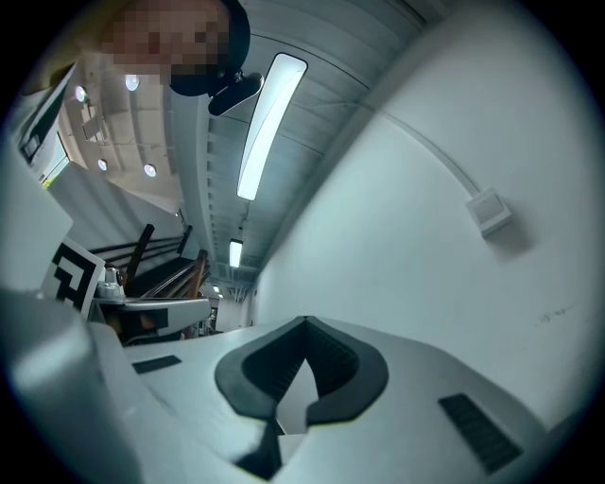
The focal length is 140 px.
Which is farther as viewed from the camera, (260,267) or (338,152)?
(260,267)

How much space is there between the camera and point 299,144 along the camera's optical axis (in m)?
1.20

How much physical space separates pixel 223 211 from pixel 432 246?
2424 mm

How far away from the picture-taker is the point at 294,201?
1862 mm

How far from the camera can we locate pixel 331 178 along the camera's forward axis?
1.01m

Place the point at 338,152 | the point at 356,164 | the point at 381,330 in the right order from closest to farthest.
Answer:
the point at 381,330 → the point at 356,164 → the point at 338,152

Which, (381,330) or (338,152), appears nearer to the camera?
(381,330)

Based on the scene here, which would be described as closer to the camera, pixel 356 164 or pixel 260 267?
pixel 356 164

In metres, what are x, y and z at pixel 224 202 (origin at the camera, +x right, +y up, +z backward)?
(-1.145, 0.610, -1.897)

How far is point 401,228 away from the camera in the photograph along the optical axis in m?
0.43

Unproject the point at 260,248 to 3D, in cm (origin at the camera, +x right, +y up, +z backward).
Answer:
(-92.4, -7.9, -303.3)

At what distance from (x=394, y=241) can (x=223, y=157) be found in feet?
5.67

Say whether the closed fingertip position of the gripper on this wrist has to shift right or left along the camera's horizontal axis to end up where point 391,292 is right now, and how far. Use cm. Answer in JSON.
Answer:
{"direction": "right", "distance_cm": 29.7}

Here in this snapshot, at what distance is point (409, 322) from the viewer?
32.7cm

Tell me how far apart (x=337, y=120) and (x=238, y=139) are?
37.09 inches

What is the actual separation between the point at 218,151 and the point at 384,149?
1.54 metres

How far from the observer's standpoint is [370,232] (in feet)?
1.85

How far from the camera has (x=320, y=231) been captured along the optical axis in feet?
3.24

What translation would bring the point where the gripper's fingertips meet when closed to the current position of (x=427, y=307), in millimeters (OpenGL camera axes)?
(342, -117, -188)

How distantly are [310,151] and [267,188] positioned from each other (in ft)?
2.29

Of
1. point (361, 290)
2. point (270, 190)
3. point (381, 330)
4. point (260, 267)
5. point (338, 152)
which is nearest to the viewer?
point (381, 330)

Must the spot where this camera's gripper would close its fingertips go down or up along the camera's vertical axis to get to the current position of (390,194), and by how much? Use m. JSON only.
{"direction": "up", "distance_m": 0.250}

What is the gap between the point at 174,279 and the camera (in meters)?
1.41

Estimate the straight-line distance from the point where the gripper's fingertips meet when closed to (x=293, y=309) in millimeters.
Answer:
1123

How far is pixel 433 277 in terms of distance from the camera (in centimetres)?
30.3

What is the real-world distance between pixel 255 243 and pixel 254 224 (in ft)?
2.14

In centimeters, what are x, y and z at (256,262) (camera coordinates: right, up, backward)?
(-116.7, -44.9, -349.6)
